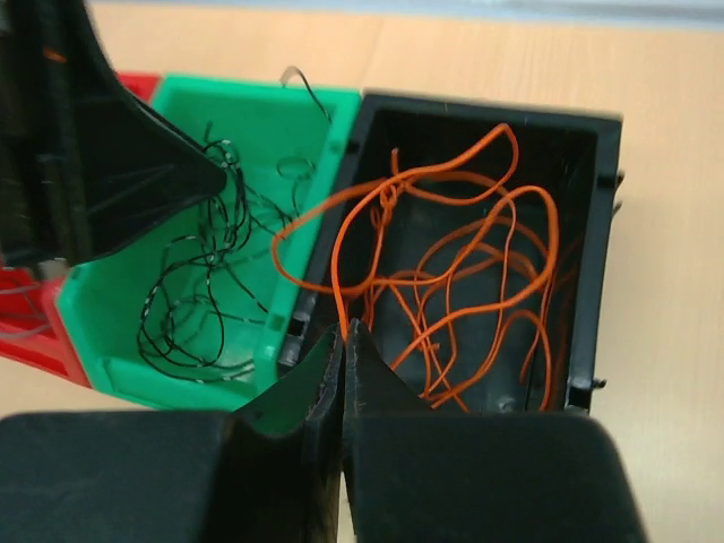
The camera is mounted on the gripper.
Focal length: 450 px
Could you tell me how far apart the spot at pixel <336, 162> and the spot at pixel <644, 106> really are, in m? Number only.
0.205
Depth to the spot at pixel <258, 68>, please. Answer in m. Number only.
0.350
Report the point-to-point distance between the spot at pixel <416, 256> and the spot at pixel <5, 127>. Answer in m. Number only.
0.197
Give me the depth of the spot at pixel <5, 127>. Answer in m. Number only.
0.123
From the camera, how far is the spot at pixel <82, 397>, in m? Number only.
0.283
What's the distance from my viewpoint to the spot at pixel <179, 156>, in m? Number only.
0.190
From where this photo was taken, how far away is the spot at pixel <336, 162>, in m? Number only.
0.213
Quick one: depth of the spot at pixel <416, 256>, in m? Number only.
0.266
